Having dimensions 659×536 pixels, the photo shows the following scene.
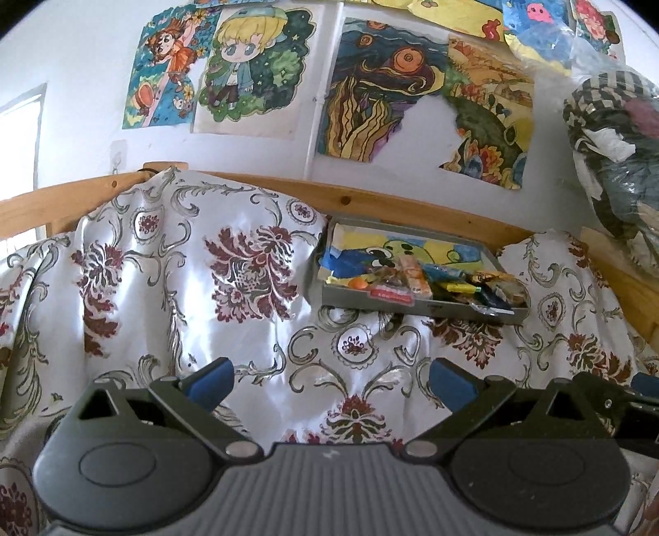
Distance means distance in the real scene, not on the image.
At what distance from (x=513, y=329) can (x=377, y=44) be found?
2.198 ft

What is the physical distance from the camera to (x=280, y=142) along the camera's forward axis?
2.085 ft

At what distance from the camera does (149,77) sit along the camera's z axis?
560 millimetres

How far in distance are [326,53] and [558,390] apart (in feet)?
2.447

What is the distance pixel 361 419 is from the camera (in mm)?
318

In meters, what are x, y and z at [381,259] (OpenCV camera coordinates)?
(0.092, -0.050, 0.569)

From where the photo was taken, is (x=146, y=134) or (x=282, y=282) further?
(x=146, y=134)

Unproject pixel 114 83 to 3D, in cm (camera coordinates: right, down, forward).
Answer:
(-62.1, -57.7, 55.4)

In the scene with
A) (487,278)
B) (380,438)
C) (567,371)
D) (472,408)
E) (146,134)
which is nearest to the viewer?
(472,408)

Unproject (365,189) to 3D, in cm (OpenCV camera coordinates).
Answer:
(7.7, -22.2, 67.4)

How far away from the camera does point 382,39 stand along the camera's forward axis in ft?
1.751

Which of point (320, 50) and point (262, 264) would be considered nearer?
point (262, 264)

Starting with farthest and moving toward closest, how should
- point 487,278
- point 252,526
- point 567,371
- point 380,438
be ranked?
point 487,278
point 567,371
point 380,438
point 252,526

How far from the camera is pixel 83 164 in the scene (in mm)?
640

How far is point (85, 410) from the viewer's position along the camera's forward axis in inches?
2.42

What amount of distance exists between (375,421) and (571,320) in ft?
1.181

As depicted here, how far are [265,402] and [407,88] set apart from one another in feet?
2.246

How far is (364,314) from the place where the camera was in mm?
445

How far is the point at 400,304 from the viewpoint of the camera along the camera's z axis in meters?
0.437

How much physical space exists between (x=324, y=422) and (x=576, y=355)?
38.2cm

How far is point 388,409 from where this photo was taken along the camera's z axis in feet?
1.100

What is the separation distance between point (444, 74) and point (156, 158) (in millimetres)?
743

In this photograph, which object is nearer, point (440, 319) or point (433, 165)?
point (440, 319)
